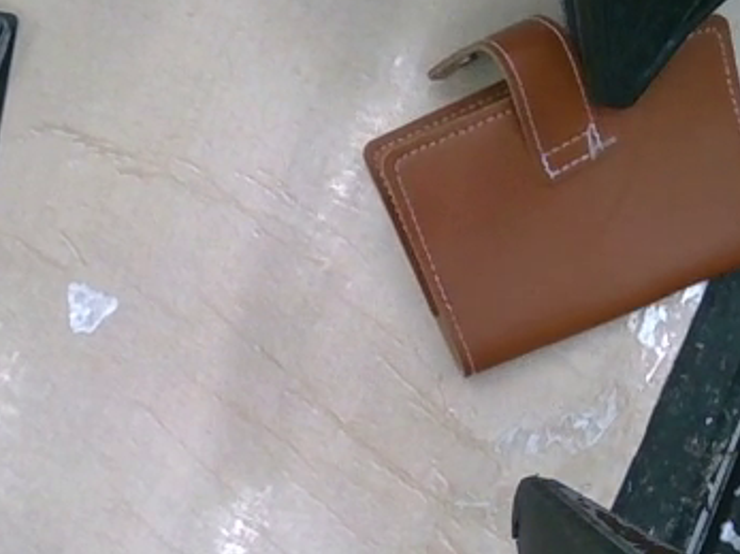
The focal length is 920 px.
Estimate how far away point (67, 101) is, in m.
0.30
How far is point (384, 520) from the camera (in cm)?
29.4
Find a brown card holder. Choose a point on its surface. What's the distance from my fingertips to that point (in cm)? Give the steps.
Where the fingertips would meet: pixel (239, 499), depth ≈ 14.8 cm
Brown card holder: pixel (572, 207), depth ≈ 26.4 cm
Forward = object depth - fingertip depth = 26.4 - 14.8 = 11.6 cm
Right of the fingertips ≈ 9.0 cm
Down from the fingertips ≈ -6.5 cm
Straight-line distance = √(forward² + right² + down²) = √(11.6² + 9.0² + (-6.5)²) = 16.1 cm
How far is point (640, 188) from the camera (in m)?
0.26
